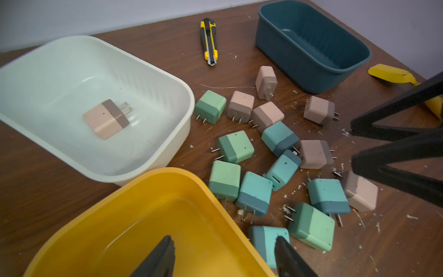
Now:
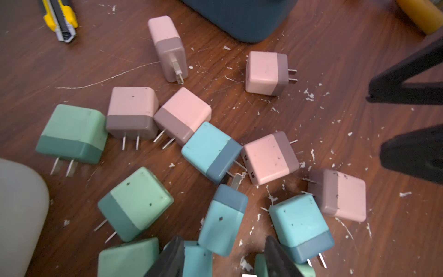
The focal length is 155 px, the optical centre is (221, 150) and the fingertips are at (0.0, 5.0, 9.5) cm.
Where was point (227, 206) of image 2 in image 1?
[290, 159]
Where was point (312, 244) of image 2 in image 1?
[335, 205]
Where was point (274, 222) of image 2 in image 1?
[310, 191]
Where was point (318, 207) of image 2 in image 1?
[342, 188]
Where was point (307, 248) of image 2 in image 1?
[331, 206]
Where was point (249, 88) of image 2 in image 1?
[306, 115]
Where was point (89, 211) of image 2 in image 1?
[204, 146]
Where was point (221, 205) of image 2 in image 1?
[286, 157]
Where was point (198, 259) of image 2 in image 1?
[265, 183]
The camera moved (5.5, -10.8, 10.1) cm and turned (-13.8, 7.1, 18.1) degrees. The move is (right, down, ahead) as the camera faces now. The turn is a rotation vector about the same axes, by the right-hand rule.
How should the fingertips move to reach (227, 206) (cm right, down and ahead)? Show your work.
In image 1: (290, 159)
Lens distortion: small
Corrected for the turn = (290, 159) rotated by (13.8, -7.1, -18.1) degrees = (264, 104)
Shift in y = 104 − 206 = -102 px
Pixels from centre = 104 − 150 = -46 px
Depth = (focal length × move down − pixels from centre × move ahead) / shift = (155 × (-10.8) − (-46) × 10.1) / (-102) = (-1674 − (-464.6)) / (-102) = -1209.4 / (-102) = 11.9 cm
Right of the camera ≈ 0.5 cm
Down from the camera ≈ 3.9 cm
From the fingertips = (right, down, depth) − fingertips = (0.5, 3.9, 11.9) − (0.0, 5.0, 9.5) = (0.5, -1.1, 2.4) cm
Between the fingers? no
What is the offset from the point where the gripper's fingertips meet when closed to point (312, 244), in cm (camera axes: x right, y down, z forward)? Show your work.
In image 1: (335, 205)
Lens distortion: small
Corrected for the turn = (335, 205) rotated by (13.8, -7.1, -18.1) degrees = (310, 133)
Shift in y = 133 − 244 = -111 px
Pixels from centre = 133 − 150 = -17 px
Depth = (focal length × move down − pixels from centre × move ahead) / shift = (155 × (-10.8) − (-17) × 10.1) / (-111) = (-1674 − (-171.7)) / (-111) = -1502.3 / (-111) = 13.5 cm
Right of the camera ≈ 7.9 cm
Down from the camera ≈ 7.6 cm
From the fingertips = (right, down, depth) − fingertips = (7.9, 7.6, 13.5) − (0.0, 5.0, 9.5) = (7.9, 2.6, 4.0) cm
Between the fingers? no
